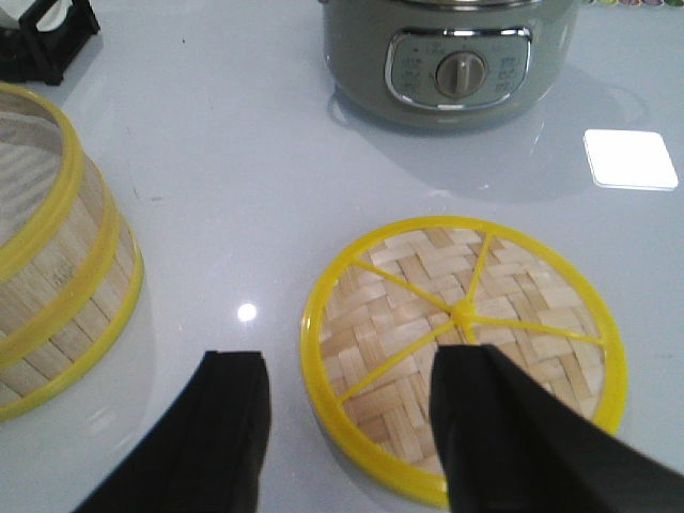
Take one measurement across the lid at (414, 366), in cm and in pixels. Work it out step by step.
Real span ≈ 21.8 cm
Edge pixels: (315, 411), (591, 287)
Span in the image = √((591 − 315)² + (411 − 287)²) = 303 px
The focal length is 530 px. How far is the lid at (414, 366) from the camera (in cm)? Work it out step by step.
Depth = focal length × real span / span in the image = 530 × 21.8 / 303 = 38.1 cm
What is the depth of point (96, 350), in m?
0.373
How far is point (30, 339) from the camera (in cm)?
32.4
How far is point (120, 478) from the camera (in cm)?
7.4
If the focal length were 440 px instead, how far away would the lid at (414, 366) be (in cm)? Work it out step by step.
Depth = focal length × real span / span in the image = 440 × 21.8 / 303 = 31.7 cm
